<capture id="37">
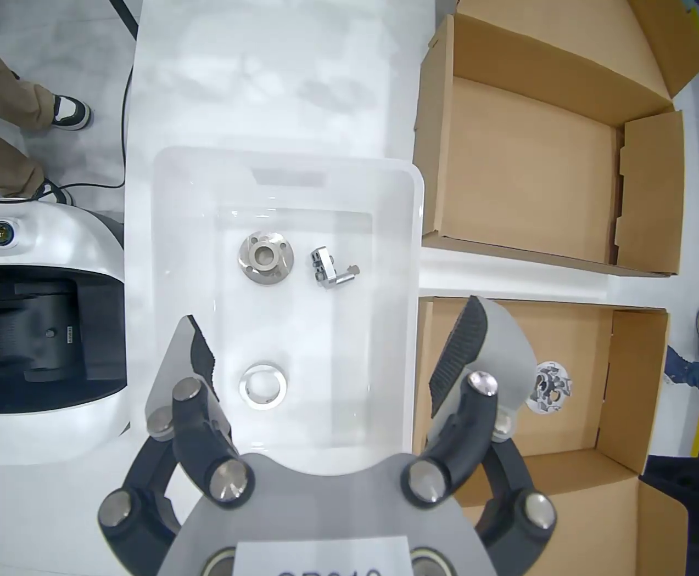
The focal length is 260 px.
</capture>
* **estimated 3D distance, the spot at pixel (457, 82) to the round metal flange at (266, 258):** 31 cm.
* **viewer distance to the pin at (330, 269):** 28 cm.
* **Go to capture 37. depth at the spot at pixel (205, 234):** 27 cm.
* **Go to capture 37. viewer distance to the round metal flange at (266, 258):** 27 cm.
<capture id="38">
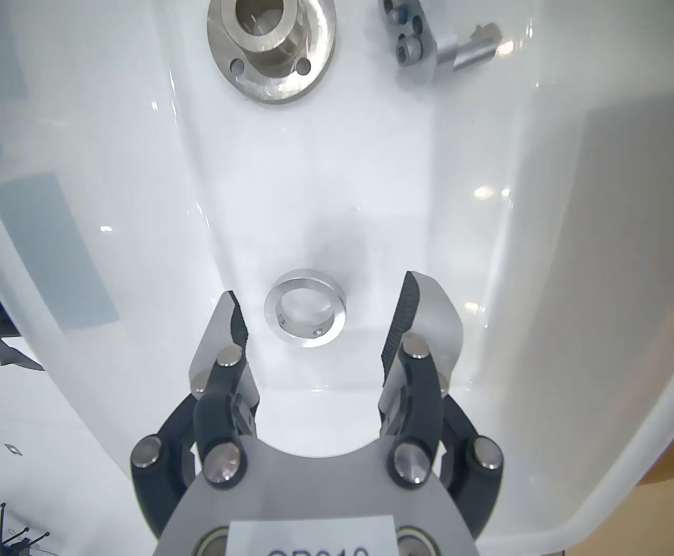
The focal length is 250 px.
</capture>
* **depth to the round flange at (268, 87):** 11 cm.
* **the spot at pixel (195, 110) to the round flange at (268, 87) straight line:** 5 cm.
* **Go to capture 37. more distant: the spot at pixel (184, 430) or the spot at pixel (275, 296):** The spot at pixel (275, 296).
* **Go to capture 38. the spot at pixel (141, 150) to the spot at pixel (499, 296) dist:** 23 cm.
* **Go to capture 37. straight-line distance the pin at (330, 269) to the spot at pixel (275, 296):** 7 cm.
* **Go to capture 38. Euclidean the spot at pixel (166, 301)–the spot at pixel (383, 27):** 21 cm.
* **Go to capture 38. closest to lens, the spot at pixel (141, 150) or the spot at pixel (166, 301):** The spot at pixel (141, 150).
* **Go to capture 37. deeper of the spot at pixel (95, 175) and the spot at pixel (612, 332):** The spot at pixel (95, 175).
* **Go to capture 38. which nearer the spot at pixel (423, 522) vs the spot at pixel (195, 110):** The spot at pixel (423, 522).
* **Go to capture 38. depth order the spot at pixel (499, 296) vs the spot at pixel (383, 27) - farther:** The spot at pixel (499, 296).
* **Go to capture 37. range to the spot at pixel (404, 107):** 30 cm.
